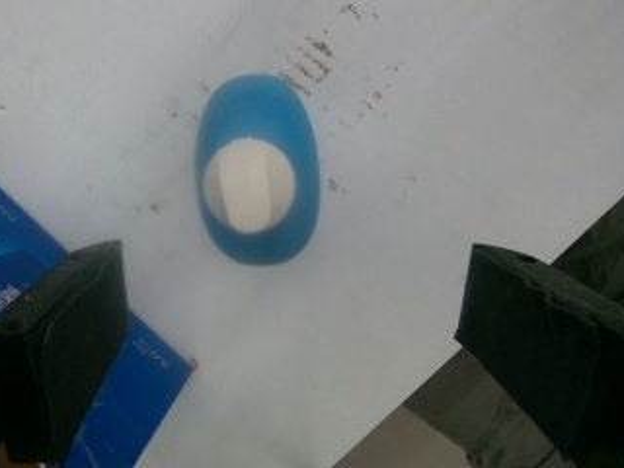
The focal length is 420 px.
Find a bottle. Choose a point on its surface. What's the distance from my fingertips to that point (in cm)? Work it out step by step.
Where the fingertips would meet: pixel (286, 262), depth: about 11.4 cm
Bottle: pixel (256, 170), depth: about 14.2 cm
Forward = object depth - fingertip depth = 14.2 - 11.4 = 2.8 cm
Right of the fingertips: about -0.7 cm
Down from the fingertips: about -2.9 cm
Total distance = sqrt(forward^2 + right^2 + down^2) = sqrt(2.8^2 + (-0.7)^2 + (-2.9)^2) = 4.1 cm
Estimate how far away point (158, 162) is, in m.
0.344
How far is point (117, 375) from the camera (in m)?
0.282
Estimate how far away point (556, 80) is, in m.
0.305
